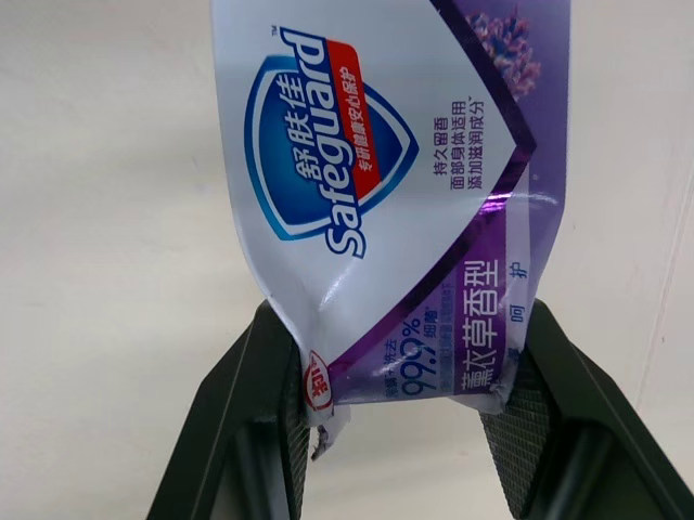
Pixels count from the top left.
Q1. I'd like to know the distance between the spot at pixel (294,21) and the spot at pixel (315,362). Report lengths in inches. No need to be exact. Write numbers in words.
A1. two inches

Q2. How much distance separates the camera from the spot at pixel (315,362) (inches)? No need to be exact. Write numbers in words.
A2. three inches

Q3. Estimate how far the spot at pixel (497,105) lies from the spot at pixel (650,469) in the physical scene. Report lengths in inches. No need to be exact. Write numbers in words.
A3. two inches

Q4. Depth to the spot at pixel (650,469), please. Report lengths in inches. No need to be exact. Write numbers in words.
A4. two inches

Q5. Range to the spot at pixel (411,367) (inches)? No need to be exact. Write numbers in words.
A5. three inches

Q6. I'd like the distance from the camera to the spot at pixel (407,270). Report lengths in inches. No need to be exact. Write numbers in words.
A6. three inches

